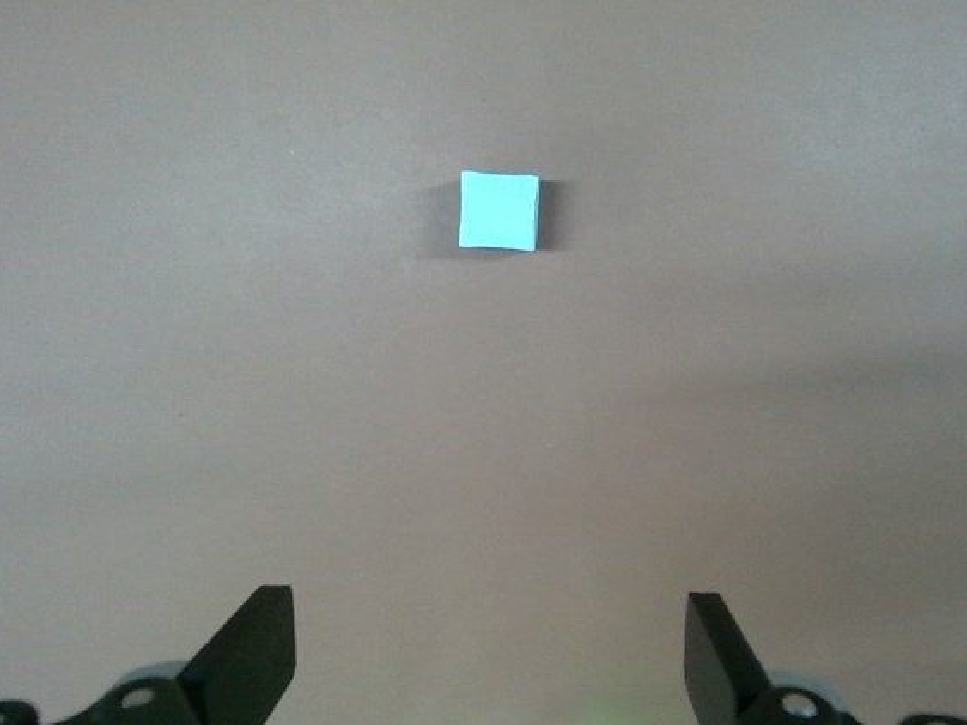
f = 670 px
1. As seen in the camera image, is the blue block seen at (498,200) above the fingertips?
yes
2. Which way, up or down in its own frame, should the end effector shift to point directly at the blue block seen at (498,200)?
up
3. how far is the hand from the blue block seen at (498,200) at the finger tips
about 41.8cm
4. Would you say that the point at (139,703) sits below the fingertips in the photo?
yes
